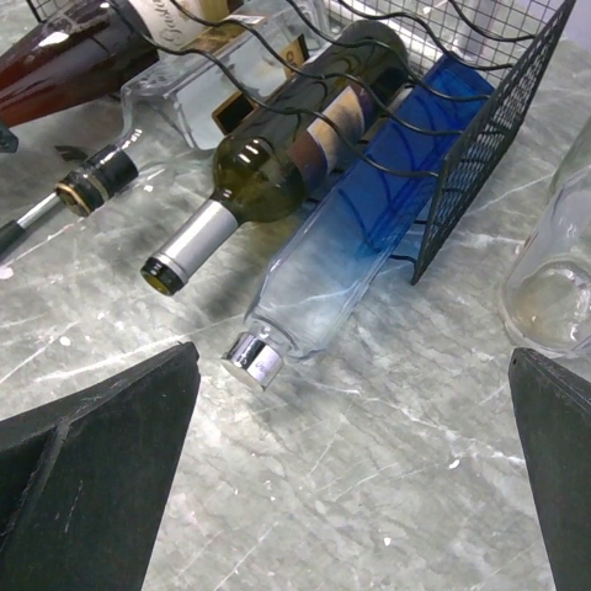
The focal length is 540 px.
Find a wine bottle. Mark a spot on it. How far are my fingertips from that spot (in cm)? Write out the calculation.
Where the fingertips would meet: pixel (350, 360), depth ≈ 14.9 cm
Wine bottle: pixel (276, 156), depth ≈ 38.1 cm
Ahead = object depth - fingertip depth = 38.1 - 14.9 = 23.2 cm
Right of the fingertips ≈ -6.2 cm
Down from the fingertips ≈ -11.6 cm
Straight-line distance = √(ahead² + right² + down²) = √(23.2² + (-6.2)² + (-11.6)²) = 26.7 cm
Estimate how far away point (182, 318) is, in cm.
39.9
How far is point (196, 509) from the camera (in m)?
0.342
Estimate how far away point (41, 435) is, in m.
0.084
